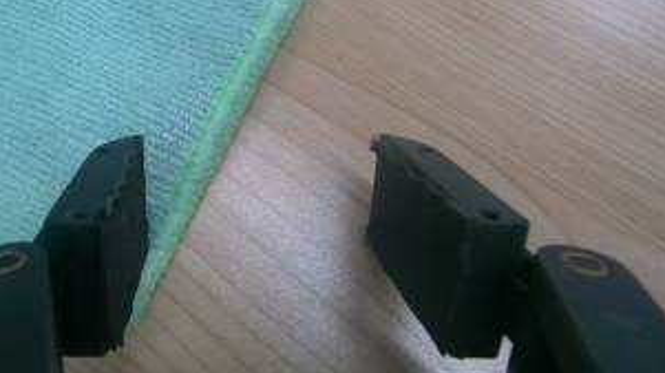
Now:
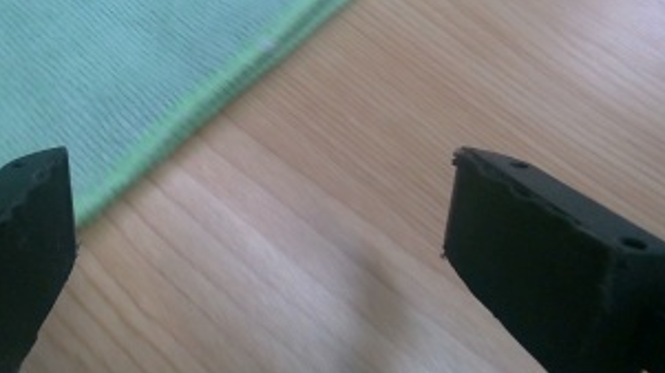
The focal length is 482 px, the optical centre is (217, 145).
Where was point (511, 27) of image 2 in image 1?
out of view
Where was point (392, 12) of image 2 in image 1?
out of view
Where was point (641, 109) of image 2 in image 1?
out of view
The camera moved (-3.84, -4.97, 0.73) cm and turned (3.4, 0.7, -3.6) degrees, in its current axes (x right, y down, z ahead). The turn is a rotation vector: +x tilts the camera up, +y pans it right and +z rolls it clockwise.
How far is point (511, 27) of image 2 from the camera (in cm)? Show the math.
Same point in image 1: out of view, so can't triangulate
Estimated depth ≈ 16.3 cm
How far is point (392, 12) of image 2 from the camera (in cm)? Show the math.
Same point in image 1: out of view, so can't triangulate
Estimated depth ≈ 16.7 cm
